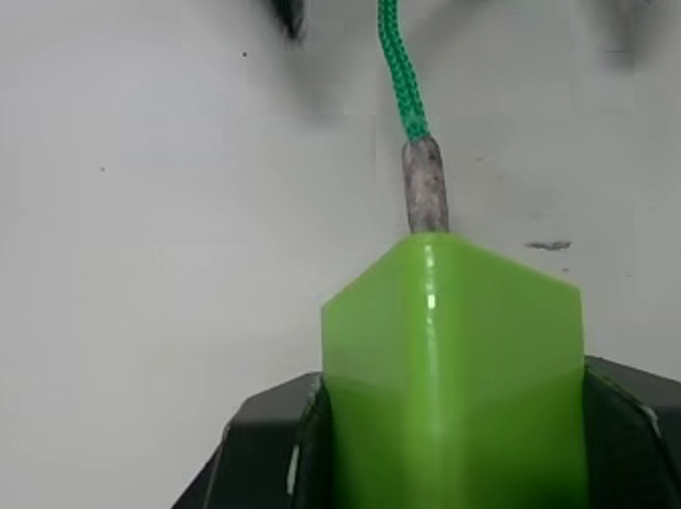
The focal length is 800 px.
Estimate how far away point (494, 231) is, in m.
0.110
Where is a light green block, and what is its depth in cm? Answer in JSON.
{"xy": [453, 342], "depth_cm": 7.9}
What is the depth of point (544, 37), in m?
0.122
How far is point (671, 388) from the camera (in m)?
0.083
